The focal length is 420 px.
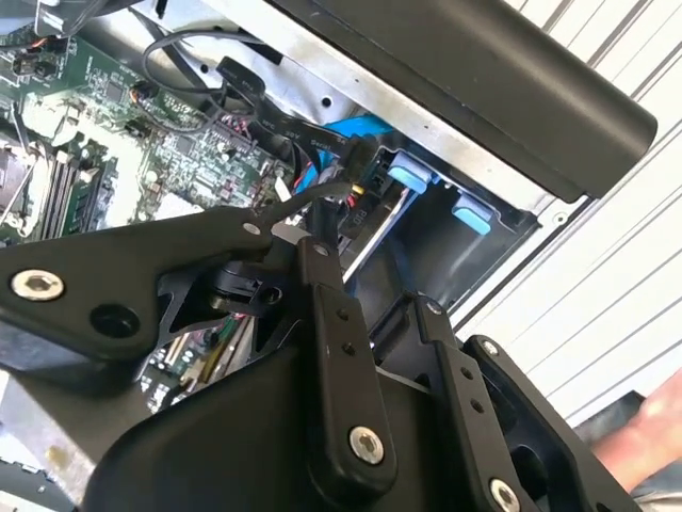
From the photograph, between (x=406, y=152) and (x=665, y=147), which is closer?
(x=406, y=152)

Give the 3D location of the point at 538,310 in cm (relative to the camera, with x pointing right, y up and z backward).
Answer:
(17.6, -5.0, -37.1)

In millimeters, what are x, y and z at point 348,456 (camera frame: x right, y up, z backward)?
(1, -30, -63)

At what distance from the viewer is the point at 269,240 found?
0.370ft

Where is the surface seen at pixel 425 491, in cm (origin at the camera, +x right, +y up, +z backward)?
(1.5, -4.1, -7.2)

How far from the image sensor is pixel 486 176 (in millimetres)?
152

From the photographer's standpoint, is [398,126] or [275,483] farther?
[398,126]

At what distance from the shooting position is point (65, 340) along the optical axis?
0.203 feet

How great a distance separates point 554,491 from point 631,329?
1.151ft

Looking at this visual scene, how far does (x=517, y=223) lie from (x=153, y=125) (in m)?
0.268

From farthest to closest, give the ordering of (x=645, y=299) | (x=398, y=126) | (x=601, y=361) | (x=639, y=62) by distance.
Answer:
(x=601, y=361)
(x=645, y=299)
(x=639, y=62)
(x=398, y=126)

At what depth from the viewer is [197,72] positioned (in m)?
0.300

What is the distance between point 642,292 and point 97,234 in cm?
40.0

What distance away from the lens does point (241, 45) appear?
205 millimetres

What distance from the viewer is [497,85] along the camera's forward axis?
0.136 m

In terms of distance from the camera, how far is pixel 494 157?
0.148 m

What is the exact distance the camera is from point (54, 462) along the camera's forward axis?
6.3 centimetres

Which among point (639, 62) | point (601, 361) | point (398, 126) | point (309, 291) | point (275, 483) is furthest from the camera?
point (601, 361)

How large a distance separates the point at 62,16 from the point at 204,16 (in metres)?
0.065

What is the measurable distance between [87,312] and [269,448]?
3.6cm

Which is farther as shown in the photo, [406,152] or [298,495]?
[406,152]

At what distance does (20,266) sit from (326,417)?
0.056m

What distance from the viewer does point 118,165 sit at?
1.097ft
